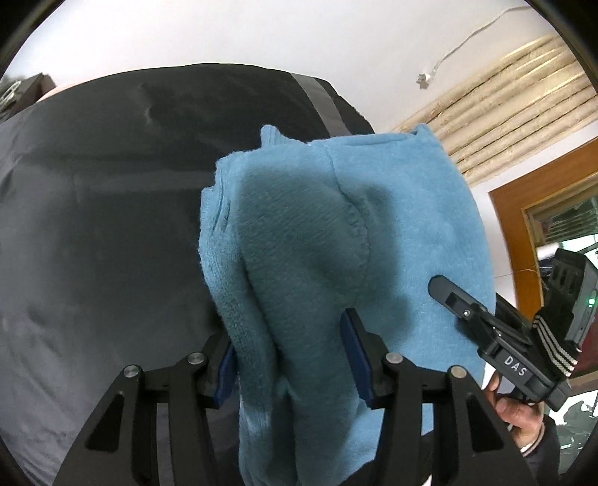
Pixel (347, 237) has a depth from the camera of 12.5 centimeters.
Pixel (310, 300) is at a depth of 11.1 centimeters.
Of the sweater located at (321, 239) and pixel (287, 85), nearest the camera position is the sweater located at (321, 239).
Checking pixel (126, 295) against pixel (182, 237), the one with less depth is pixel (126, 295).
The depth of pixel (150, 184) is 12.7 centimeters.
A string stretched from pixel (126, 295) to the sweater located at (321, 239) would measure 11.6 centimeters.
